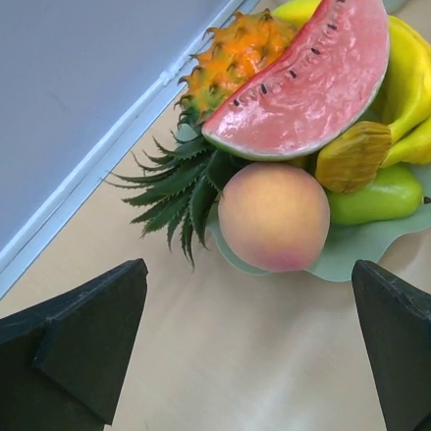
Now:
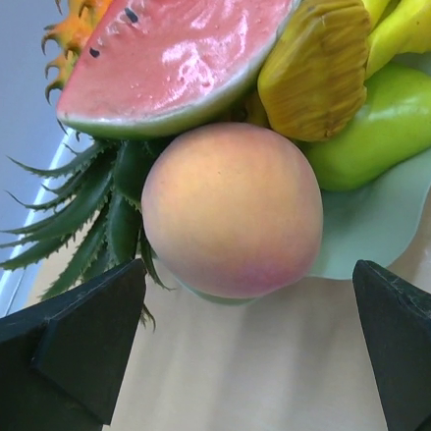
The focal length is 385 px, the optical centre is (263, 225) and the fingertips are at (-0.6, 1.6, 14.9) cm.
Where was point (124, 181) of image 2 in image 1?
[213, 174]
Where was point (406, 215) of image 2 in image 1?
[373, 253]
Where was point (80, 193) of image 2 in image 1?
[179, 170]
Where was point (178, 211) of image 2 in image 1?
[253, 209]
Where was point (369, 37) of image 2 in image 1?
[388, 150]
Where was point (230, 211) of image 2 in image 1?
[283, 219]
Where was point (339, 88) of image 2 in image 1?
[361, 171]
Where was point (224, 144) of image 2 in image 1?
[290, 180]
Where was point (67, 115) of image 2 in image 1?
[210, 134]
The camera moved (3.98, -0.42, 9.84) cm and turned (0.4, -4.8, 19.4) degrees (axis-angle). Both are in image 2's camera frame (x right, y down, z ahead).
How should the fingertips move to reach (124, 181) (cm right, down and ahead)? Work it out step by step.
In image 1: (213, 174)
Lens distortion: small
Corrected for the turn = (213, 174) rotated by (-0.4, 4.8, -19.4) degrees = (231, 191)
Parallax in x = 231 - 124 = 107 px
Pixels from centre = 231 - 263 = -32 px
Depth = (focal length * move right - pixels from centre * move ahead) / parallax = (385 * 3.98 - (-32) * 9.84) / 107 = (1532.3 - (-314.88)) / 107 = 1847.18 / 107 = 17.3 cm
Right of the camera = (x - centre x) * depth / focal length = (124 - 263) * 17.3 / 385 = -6.2 cm
Down from the camera = (y - centre y) * depth / focal length = (181 - 225) * 17.3 / 385 = -2.0 cm
From the fingertips = (right, down, depth) - fingertips = (-6.2, -2.0, 17.3) - (-0.6, 1.6, 14.9) = (-5.6, -3.6, 2.4) cm
Would closing now pinch that exact spot? no
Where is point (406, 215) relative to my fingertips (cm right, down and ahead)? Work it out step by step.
In image 1: (373, 253)
Lens distortion: small
Corrected for the turn = (373, 253) rotated by (-0.4, 4.8, -19.4) degrees = (412, 212)
Parallax in x = 412 - 406 = 6 px, too small to triangulate
Depth by eye ~ 17.5 cm
Right of the camera = (x - centre x) * depth / focal length = (406 - 263) * 17.5 / 385 = 6.5 cm
Down from the camera = (y - centre y) * depth / focal length = (215 - 225) * 17.5 / 385 = -0.5 cm
From the fingertips = (right, down, depth) - fingertips = (6.5, -0.5, 17.5) - (-0.6, 1.6, 14.9) = (7.1, -2.1, 2.6) cm
Would closing now pinch that exact spot? no
